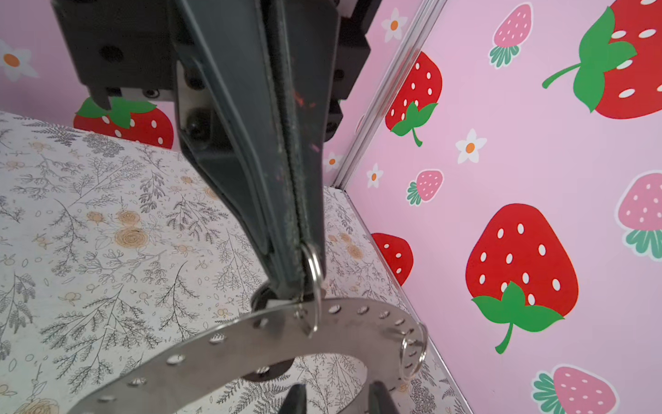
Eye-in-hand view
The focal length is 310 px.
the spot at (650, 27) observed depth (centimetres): 40.3
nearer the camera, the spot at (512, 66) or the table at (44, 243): table at (44, 243)
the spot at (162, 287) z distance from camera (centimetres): 40.2
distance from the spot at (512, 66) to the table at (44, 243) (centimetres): 73.9
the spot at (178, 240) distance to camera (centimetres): 47.2
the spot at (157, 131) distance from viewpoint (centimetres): 67.2
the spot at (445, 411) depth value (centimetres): 45.1
